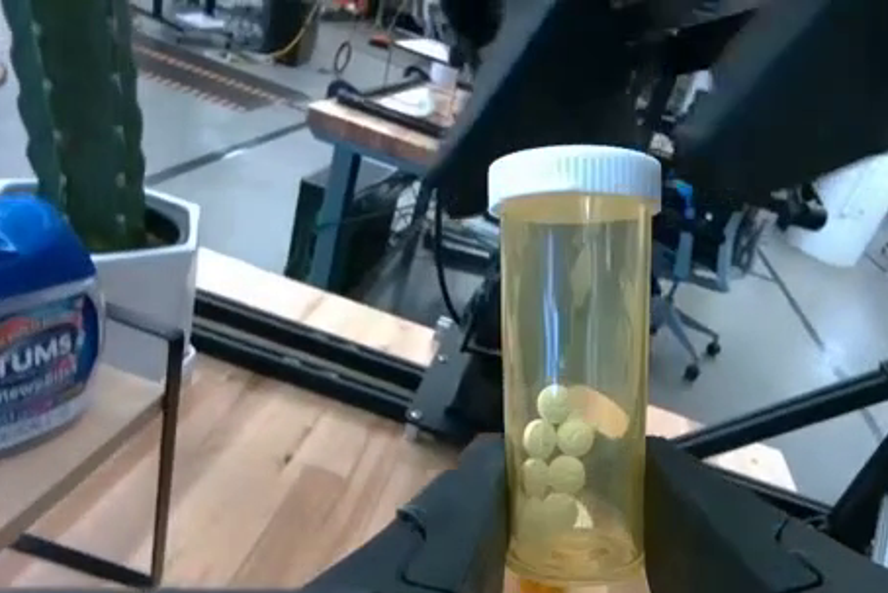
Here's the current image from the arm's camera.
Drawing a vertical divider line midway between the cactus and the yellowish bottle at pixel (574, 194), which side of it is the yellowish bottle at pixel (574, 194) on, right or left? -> right
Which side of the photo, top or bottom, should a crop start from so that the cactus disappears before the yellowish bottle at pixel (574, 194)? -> top
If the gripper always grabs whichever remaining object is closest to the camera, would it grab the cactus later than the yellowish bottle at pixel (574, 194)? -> yes
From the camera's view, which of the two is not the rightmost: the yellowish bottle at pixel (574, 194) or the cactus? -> the cactus
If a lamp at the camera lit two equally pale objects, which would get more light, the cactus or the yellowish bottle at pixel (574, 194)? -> the yellowish bottle
